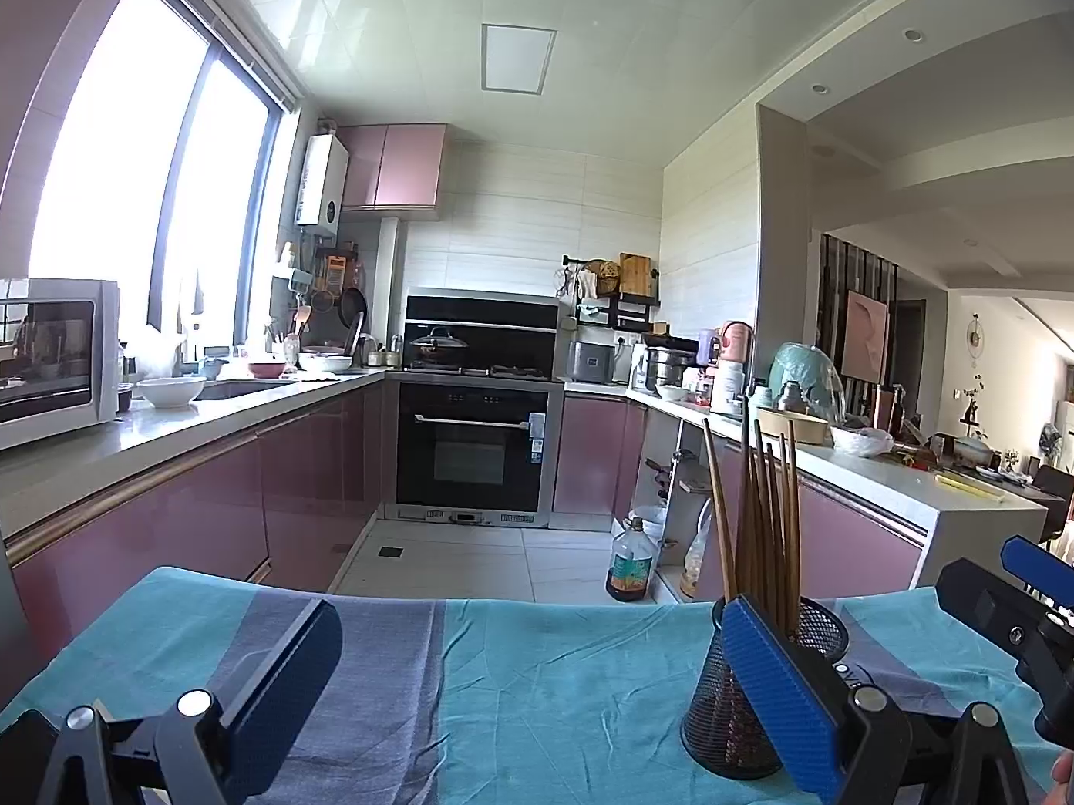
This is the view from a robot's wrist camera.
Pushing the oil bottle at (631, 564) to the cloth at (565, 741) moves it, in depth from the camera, closer
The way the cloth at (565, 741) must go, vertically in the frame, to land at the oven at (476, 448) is up.
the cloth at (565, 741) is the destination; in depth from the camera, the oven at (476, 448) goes closer
